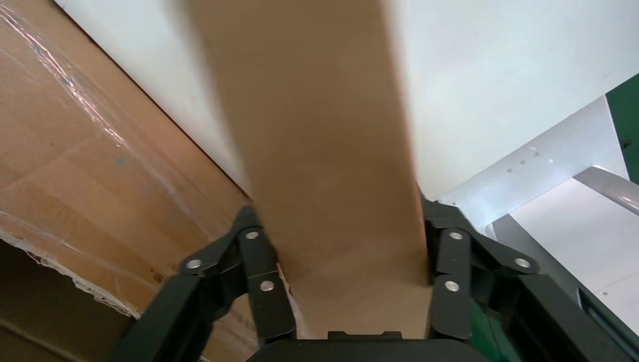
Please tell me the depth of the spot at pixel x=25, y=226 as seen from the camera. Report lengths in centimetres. About 14.8 cm.
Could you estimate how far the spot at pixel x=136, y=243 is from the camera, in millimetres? About 198 mm.
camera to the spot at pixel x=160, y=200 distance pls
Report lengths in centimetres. About 24.2 cm.
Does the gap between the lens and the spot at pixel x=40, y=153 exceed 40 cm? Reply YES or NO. NO.
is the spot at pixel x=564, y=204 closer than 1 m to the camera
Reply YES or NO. YES.
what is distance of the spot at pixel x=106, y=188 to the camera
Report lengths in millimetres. About 202 mm.
